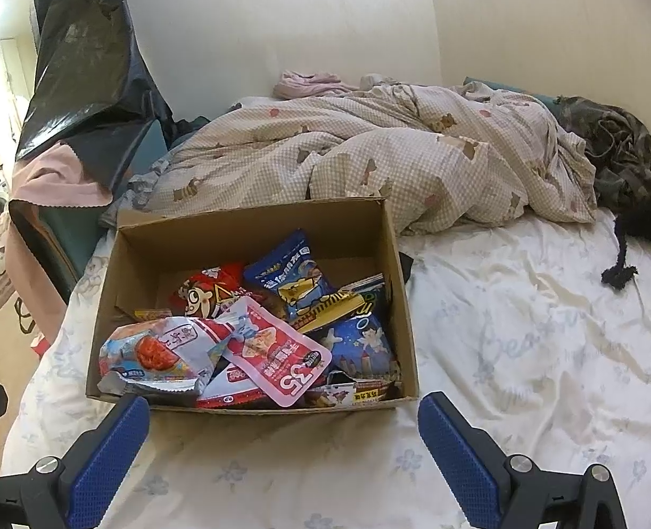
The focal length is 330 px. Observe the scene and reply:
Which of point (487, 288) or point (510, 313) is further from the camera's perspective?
point (487, 288)

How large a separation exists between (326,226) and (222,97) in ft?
4.922

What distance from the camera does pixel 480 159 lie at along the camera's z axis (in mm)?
456

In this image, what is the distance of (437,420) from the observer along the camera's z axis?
9.5 centimetres

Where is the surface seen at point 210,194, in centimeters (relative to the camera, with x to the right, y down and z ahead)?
(-23.8, -15.2, 65.4)

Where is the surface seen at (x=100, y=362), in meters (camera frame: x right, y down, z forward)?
(-0.177, 0.074, 0.207)

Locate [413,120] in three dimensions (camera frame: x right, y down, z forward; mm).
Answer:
(195, -312, 644)

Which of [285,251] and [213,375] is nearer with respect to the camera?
[213,375]

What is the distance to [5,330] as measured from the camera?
3.616ft

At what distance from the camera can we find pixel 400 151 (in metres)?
0.493

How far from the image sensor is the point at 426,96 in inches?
24.73

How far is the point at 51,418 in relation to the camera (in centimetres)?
26.2

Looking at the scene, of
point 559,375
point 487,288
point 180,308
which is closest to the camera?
point 559,375

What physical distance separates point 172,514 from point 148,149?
115.7cm

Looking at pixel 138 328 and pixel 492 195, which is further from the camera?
pixel 492 195

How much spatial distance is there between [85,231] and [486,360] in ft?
2.536

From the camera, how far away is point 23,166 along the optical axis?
1.864 ft

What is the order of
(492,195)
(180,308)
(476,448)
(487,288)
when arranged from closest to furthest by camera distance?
(476,448) → (180,308) → (487,288) → (492,195)

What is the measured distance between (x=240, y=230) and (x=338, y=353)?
158 mm

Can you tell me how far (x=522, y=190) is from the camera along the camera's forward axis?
0.526 meters

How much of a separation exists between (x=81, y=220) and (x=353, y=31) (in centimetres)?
154.3

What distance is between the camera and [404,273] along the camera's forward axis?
1.432 feet

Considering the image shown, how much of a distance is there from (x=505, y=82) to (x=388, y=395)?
1.702 meters
